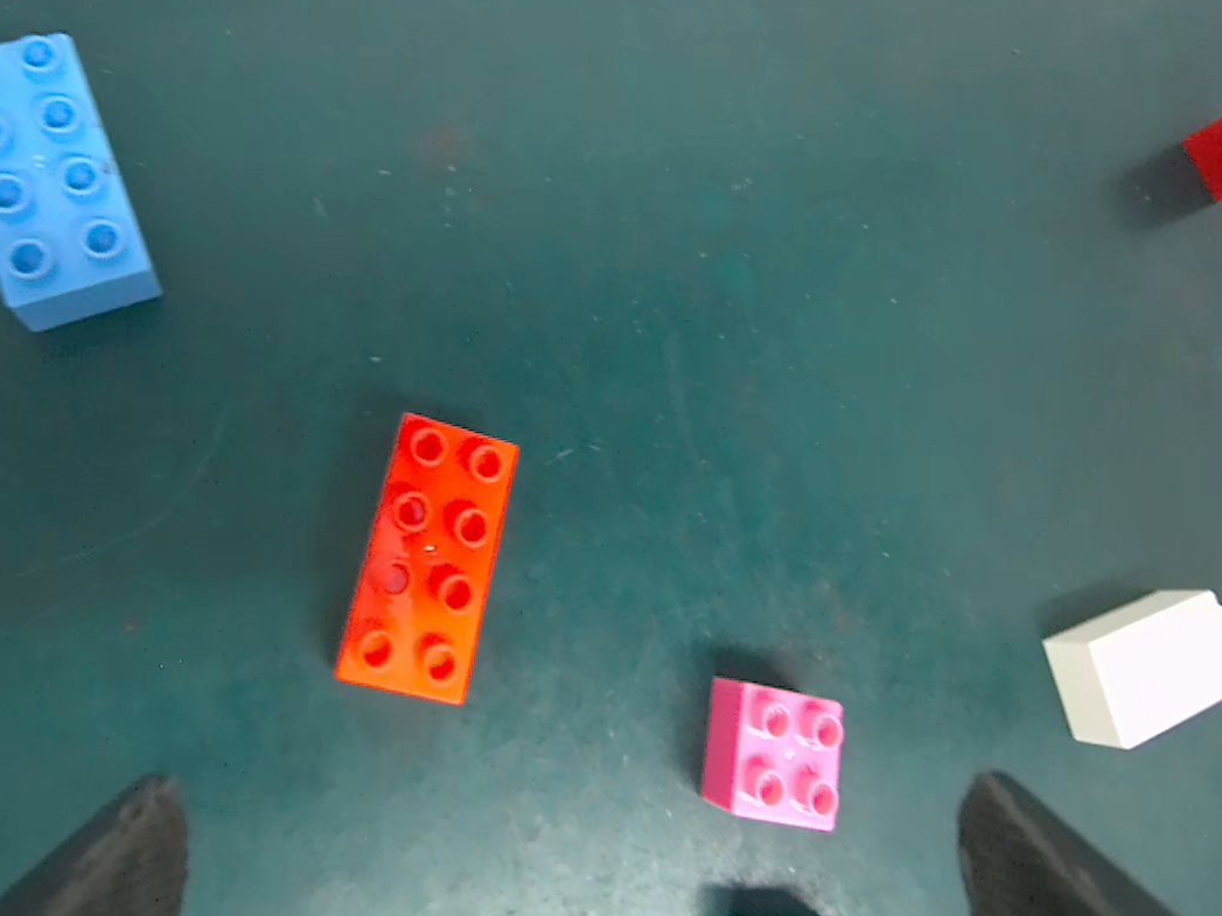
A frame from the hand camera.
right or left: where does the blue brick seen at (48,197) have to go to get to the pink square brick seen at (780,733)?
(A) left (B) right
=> (B) right
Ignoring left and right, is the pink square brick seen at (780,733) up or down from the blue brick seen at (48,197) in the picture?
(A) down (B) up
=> (A) down
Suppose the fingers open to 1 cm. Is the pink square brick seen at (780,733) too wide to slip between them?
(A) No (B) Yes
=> (B) Yes
